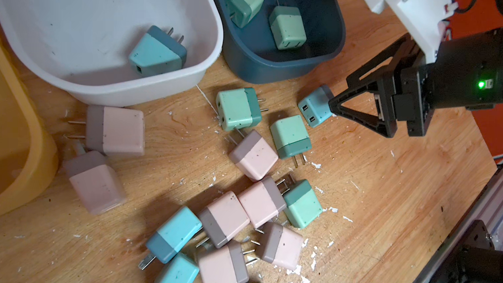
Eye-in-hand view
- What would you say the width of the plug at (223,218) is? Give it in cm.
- 4.5 cm
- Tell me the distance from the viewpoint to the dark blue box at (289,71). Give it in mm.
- 273 mm
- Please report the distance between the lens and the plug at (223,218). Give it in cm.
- 23.5 cm
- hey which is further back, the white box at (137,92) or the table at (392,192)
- The table
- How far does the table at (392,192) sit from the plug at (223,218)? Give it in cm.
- 29.3 cm
